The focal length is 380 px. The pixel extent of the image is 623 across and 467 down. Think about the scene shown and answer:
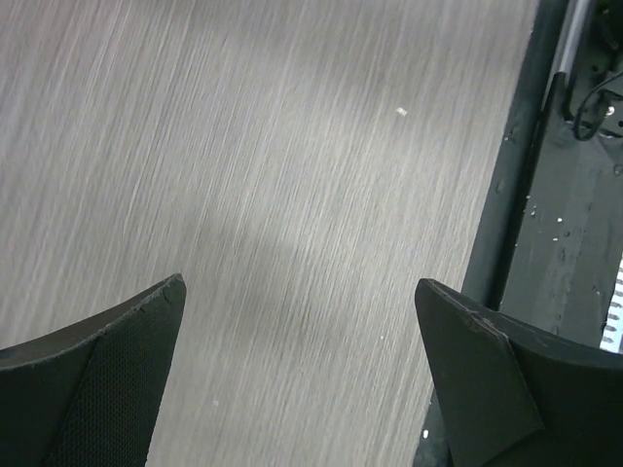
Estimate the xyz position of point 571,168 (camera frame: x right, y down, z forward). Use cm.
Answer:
(23.8, -6.1, 34.7)

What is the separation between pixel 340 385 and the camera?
31.4 cm

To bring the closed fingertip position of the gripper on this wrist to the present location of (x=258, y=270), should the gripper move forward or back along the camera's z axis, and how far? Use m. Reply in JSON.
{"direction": "forward", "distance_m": 0.157}

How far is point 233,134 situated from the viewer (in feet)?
1.004

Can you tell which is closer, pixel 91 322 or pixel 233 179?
pixel 91 322

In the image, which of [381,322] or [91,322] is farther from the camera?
[381,322]

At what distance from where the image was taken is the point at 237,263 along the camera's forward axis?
0.998 ft

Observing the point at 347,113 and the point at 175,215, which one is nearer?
the point at 175,215

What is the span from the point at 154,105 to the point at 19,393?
279mm

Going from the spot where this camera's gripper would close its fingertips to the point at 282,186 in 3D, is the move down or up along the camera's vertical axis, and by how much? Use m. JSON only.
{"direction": "up", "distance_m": 0.058}

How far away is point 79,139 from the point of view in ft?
0.948

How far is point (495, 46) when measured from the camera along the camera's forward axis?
1.124ft

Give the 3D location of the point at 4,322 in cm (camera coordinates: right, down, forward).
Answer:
(-22.7, 6.4, 27.9)

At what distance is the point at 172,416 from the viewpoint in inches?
11.59

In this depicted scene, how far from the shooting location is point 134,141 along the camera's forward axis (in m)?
0.295

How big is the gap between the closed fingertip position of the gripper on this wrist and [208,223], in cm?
17.4

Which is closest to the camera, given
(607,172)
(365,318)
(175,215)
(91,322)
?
(91,322)

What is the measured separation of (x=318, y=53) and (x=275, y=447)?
1.063 ft

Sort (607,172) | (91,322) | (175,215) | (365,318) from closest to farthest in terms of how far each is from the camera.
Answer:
(91,322) < (175,215) < (365,318) < (607,172)

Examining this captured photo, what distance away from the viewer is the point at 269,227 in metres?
0.309

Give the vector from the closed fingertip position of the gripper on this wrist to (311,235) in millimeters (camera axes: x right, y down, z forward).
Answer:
(2, -18, 164)

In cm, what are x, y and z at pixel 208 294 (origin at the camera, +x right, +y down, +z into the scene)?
(-8.2, 4.6, 30.0)

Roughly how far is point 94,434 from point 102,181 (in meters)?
0.251

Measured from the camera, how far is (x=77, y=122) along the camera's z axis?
0.948 ft

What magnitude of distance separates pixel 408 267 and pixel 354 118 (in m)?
0.134

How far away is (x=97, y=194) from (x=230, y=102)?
12.5 centimetres

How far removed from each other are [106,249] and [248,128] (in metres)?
0.145
